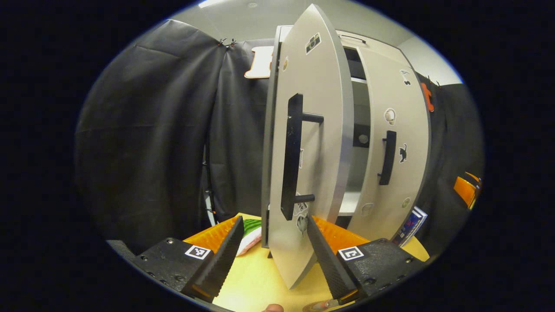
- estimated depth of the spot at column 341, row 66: 10.0 cm
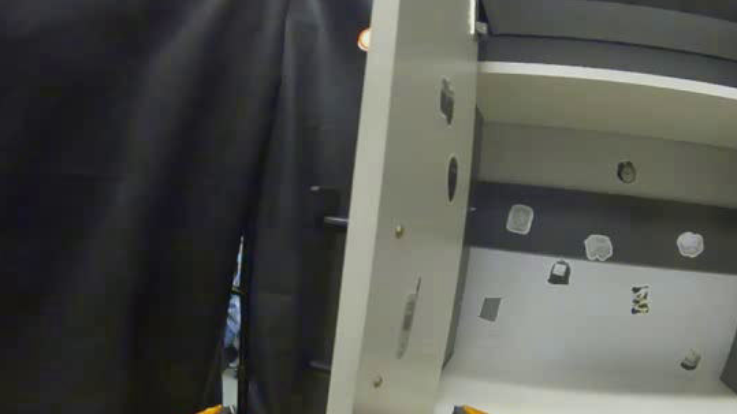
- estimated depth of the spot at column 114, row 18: 51.5 cm
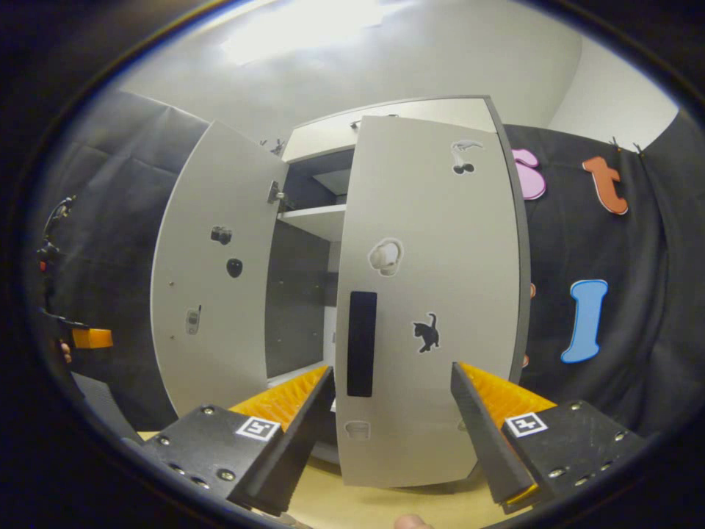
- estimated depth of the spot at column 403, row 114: 42.3 cm
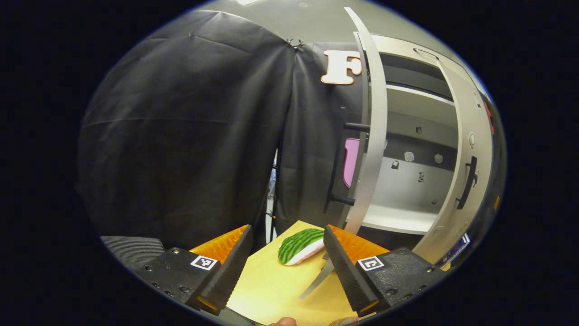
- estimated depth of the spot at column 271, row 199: 90.8 cm
